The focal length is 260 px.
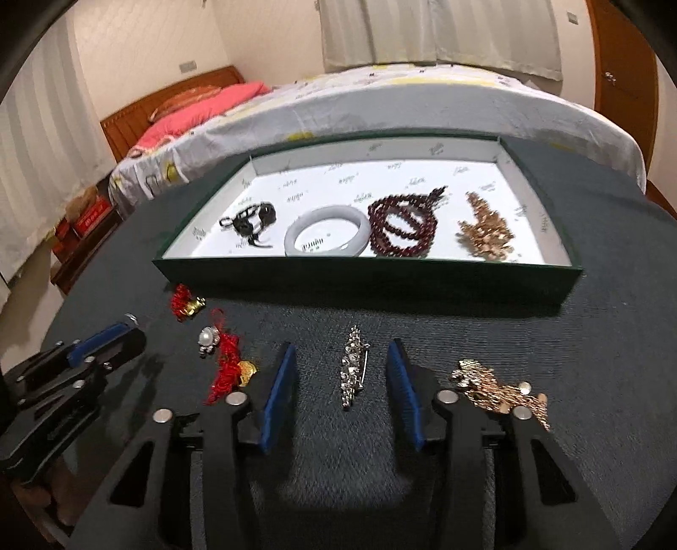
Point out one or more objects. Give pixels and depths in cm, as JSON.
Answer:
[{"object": "silver brooch", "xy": [353, 366], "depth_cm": 12.9}]

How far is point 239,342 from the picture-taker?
15.8 cm

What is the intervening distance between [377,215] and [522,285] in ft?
0.398

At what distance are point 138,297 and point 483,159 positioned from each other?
42.4 cm

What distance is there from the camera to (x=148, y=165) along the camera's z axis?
74.9cm

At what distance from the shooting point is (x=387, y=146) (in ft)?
0.889

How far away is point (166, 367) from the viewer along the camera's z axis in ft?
0.510

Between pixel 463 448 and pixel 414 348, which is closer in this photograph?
pixel 463 448

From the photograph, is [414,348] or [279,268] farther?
[279,268]

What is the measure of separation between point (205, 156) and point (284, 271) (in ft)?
2.380

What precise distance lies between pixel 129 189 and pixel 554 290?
1416 millimetres

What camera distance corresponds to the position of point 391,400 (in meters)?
0.117

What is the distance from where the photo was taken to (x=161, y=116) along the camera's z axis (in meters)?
0.967

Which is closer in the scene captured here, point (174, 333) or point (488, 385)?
point (488, 385)

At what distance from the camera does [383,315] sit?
150mm

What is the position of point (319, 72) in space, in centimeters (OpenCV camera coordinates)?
(-17.4, -161.6, 148.5)

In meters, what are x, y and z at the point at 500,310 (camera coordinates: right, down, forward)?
(0.094, 0.015, 0.132)

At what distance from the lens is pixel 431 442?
61mm
